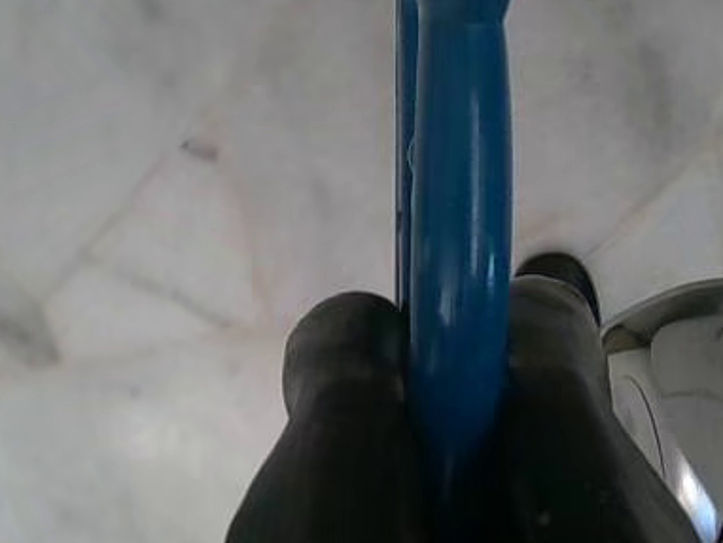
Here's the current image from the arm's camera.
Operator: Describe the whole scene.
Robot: Two dark gripper fingers reach up from the bottom of the view, with a long, glossy blue object between them. Below is a pale, marble-like floor with faint veins and a small dark mark. Part of a light grey or white object with a curved rim shows at the right edge.
Operator: What's the distance between the pale marble floor at (52, 222) and point (593, 140)?
Robot: about 0.463 m
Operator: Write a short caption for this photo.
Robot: Blue object between dark gripper fingers
Operator: I want to know how far the pale marble floor at (52, 222) is from the camera.
Robot: about 0.676 m
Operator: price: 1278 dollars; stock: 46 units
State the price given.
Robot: 1278 dollars
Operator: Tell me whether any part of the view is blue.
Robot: Yes, a long, glossy object in the view is blue.
Operator: If you measured straight from point (335, 192) to point (413, 490) with a ruler, what would you get?
Robot: about 0.559 m
